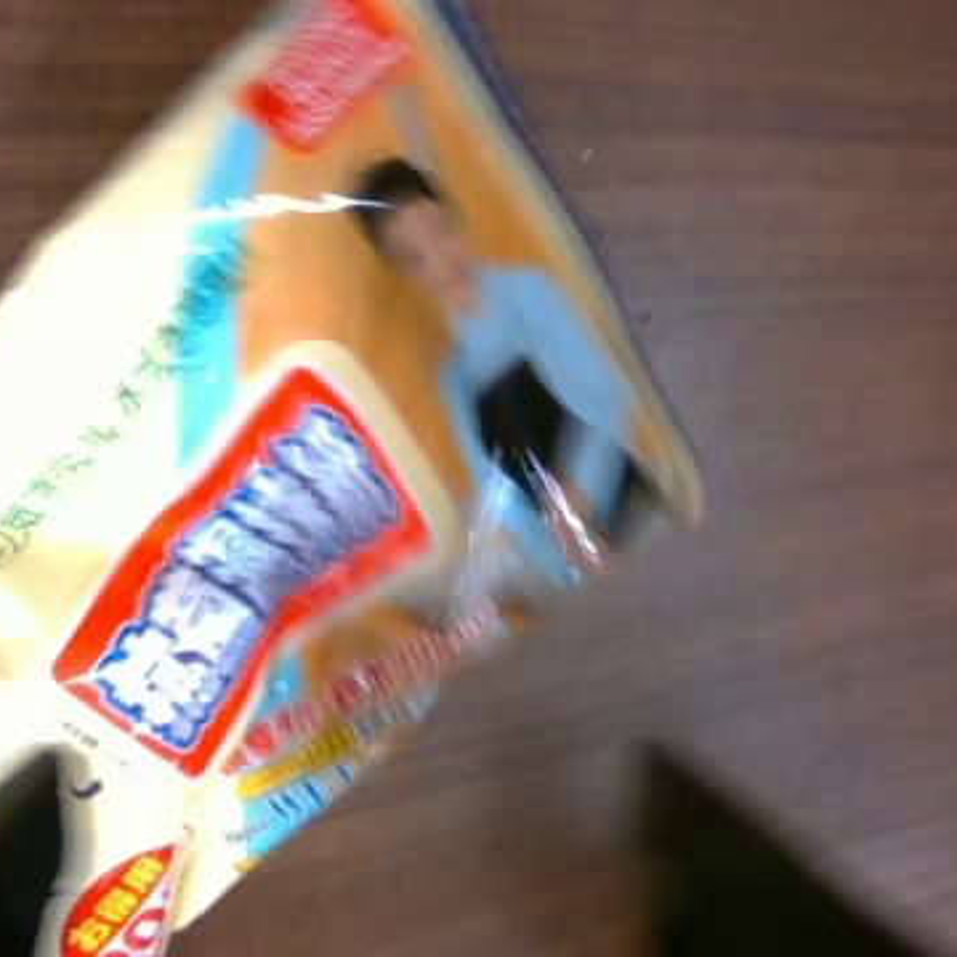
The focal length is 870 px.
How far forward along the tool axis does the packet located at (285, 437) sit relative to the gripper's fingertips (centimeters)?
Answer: 7.2 centimeters more.
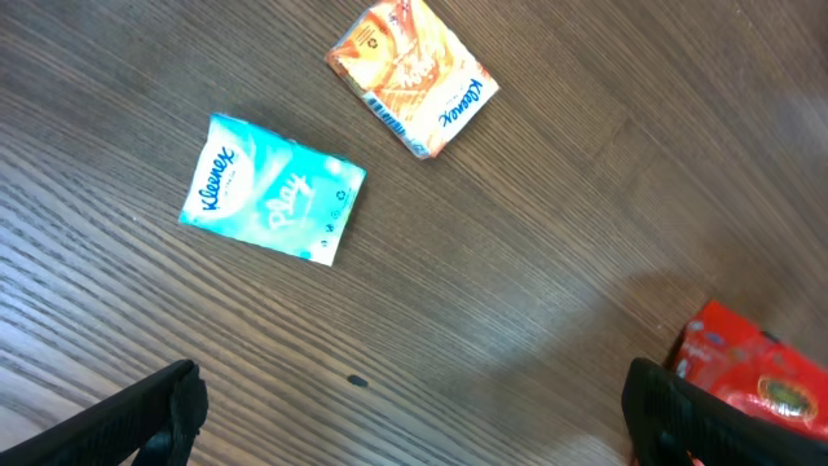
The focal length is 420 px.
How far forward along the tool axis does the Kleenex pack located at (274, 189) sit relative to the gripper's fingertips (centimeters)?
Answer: 11.0 centimeters more.
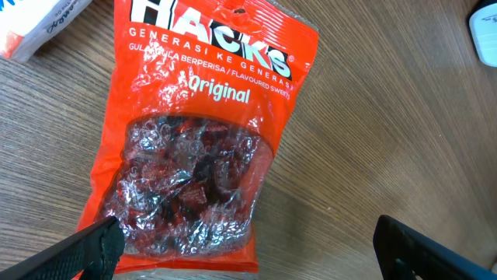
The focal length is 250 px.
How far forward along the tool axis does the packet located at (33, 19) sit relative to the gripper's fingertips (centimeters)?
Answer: 2.4 centimeters more.
